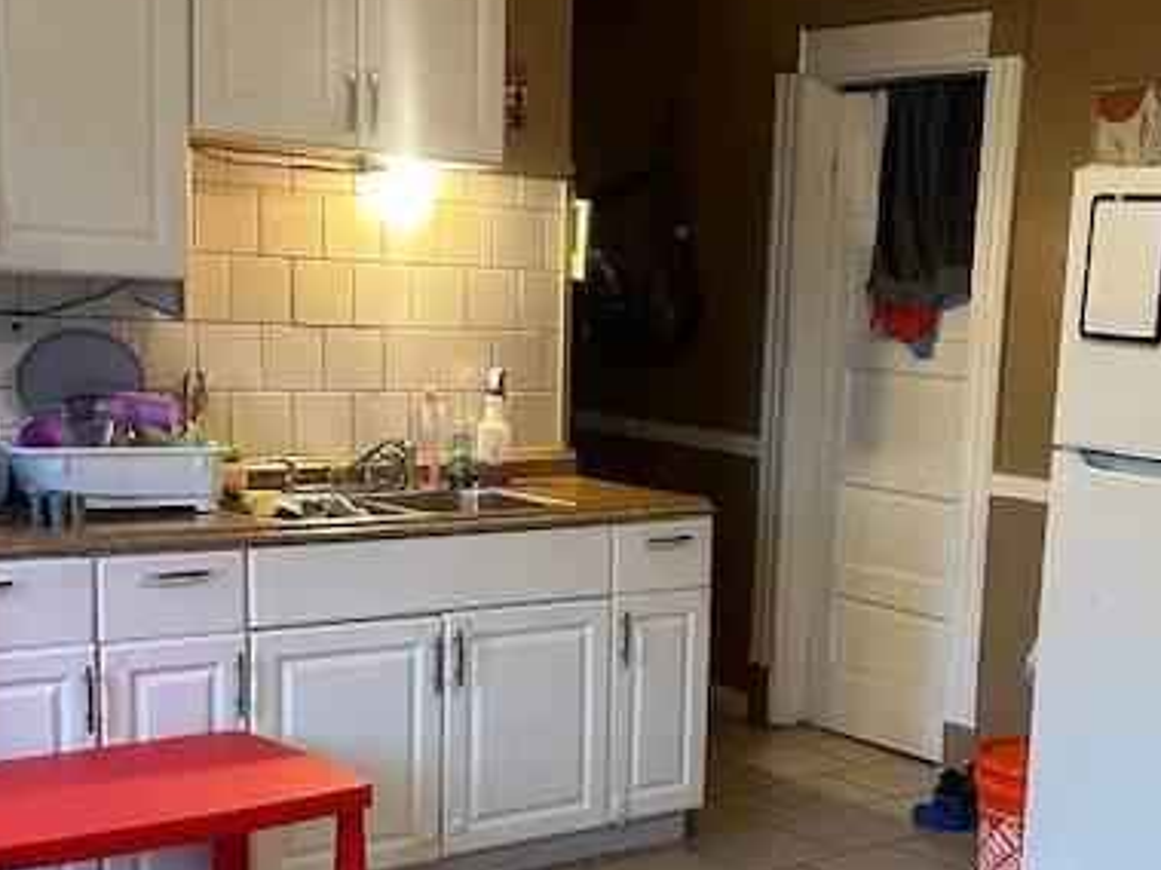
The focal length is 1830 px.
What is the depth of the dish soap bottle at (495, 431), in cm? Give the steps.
Endpoints: (501, 367), (490, 480)
True size ≈ 27.5 cm
Size in the image = √((501 − 490)² + (480 − 367)²) = 114 px
Distance from the camera = focal length × true size / size in the image = 1830 × 27.5 / 114 = 441.4 cm
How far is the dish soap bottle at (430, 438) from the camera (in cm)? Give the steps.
Endpoints: (430, 386), (428, 487)
True size ≈ 24.1 cm
Size in the image = √((430 − 428)² + (487 − 386)²) = 101 px
Distance from the camera = focal length × true size / size in the image = 1830 × 24.1 / 101 = 436.7 cm
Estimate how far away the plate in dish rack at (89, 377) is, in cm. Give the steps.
Endpoints: (17, 397), (141, 359)
True size ≈ 27.0 cm
Size in the image = √((141 − 17)² + (397 − 359)²) = 130 px
Distance from the camera = focal length × true size / size in the image = 1830 × 27.0 / 130 = 380.1 cm
